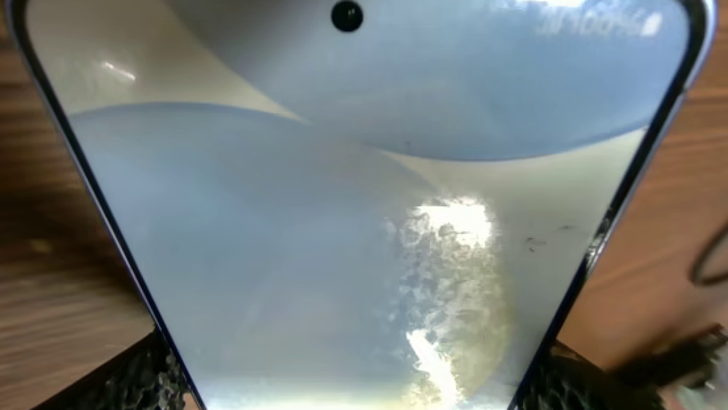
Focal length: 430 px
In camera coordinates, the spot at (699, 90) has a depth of 12.1 cm.
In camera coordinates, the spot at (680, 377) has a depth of 37.0 cm.
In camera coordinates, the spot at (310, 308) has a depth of 7.9 cm.
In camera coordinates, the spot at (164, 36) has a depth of 5.3 cm.
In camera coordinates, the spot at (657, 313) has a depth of 29.7 cm.
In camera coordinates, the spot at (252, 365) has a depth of 8.8 cm.
